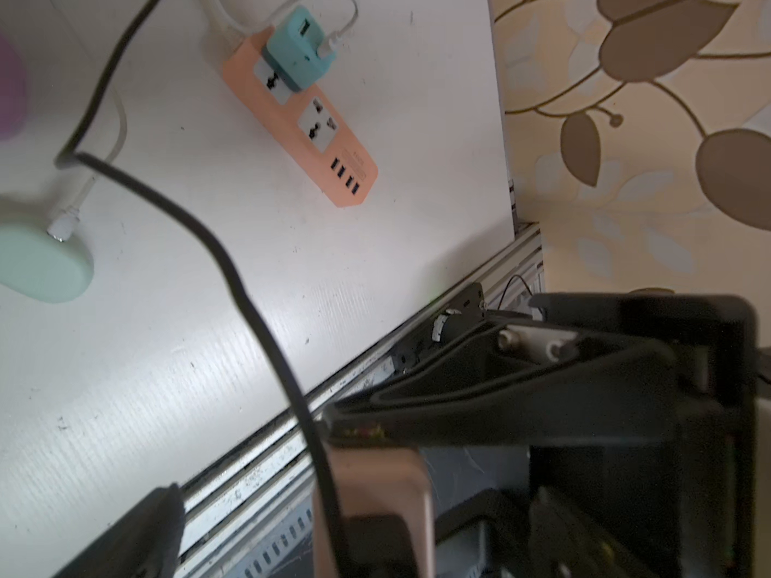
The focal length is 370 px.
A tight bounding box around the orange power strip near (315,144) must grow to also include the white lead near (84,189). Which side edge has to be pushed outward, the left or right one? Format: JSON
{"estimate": "left"}

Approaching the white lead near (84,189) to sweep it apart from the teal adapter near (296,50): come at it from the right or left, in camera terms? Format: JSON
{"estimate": "right"}

